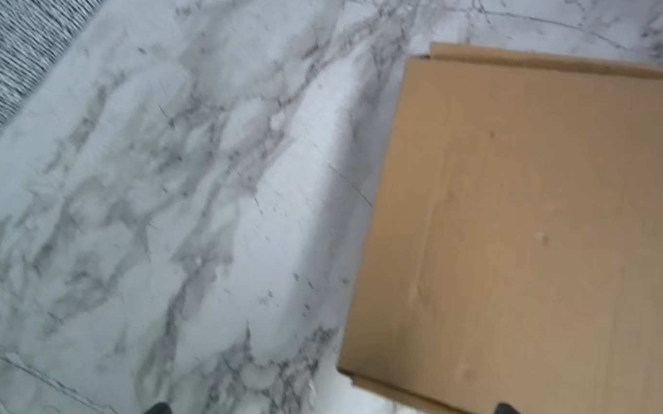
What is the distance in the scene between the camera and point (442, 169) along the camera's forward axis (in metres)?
0.142

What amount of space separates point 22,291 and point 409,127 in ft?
0.898

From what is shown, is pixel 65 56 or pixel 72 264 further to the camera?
pixel 65 56

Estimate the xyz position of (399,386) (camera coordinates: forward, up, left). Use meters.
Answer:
(0.121, -0.066, -0.027)

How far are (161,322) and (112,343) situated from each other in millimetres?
36

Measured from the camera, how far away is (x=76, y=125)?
0.803 ft

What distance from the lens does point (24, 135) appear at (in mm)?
251

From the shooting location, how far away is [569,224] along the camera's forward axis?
0.422 ft

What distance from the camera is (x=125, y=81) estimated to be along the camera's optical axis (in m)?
0.247

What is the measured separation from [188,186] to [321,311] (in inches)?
4.66

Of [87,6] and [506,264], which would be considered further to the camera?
[87,6]

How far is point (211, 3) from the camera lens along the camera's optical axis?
251mm

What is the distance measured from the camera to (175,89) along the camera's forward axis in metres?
0.237

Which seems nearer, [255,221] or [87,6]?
[255,221]

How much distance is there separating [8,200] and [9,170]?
0.074 ft

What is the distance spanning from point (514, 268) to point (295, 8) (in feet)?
0.688

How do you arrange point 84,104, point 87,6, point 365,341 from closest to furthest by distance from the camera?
point 365,341 → point 84,104 → point 87,6

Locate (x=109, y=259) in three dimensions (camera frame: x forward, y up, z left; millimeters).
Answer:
(213, -34, 149)

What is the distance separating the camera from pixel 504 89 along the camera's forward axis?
0.147 m

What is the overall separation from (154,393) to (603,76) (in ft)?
0.898

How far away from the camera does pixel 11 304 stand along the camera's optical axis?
0.217 metres

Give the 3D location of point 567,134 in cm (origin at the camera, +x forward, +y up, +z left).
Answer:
(13.8, 2.7, -9.6)

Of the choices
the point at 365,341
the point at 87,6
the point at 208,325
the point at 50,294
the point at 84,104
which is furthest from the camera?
the point at 87,6
